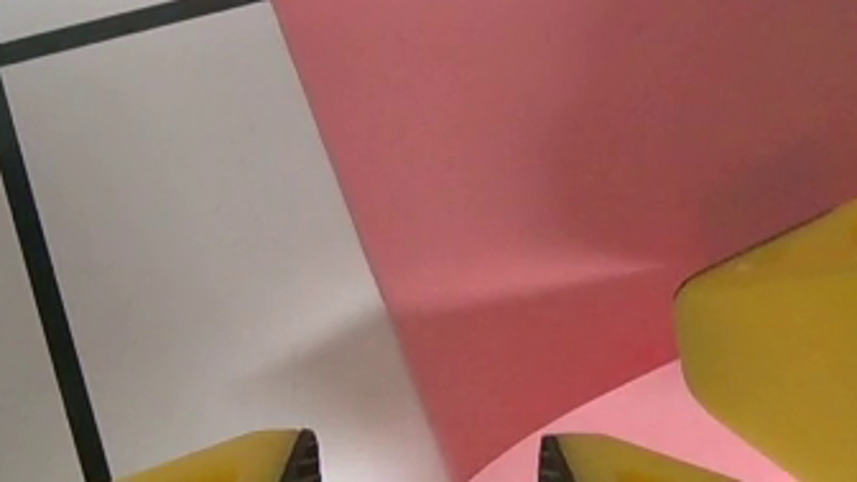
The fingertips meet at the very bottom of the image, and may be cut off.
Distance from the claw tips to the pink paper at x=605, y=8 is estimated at 10 centimetres.
